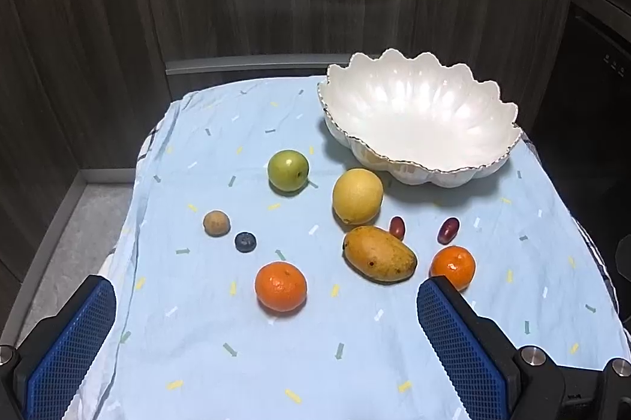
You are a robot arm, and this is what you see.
Q1. Which is nearest the camera out of the empty white scalloped bowl at (421, 126) and the mango at (379, 255)?
A1. That's the mango.

Q2. Which is nearest the camera out of the light blue cloth at (301, 396) and the green apple at (287, 171)?
A2. That's the light blue cloth.

Q3. What's the camera depth reading for the longan at (215, 223)?
A3. About 38.4 cm.

Q4. Give your best guess for how wide the green apple at (287, 171) is.
A4. Roughly 4.8 cm.

Q5. How far apart, point to point, are the mango at (379, 255) and the green apple at (287, 171)?
A5. That's roughly 14.3 cm.

Q6. what is distance of the lemon at (356, 195) to the camera
A6. It's roughly 37.2 cm from the lens.

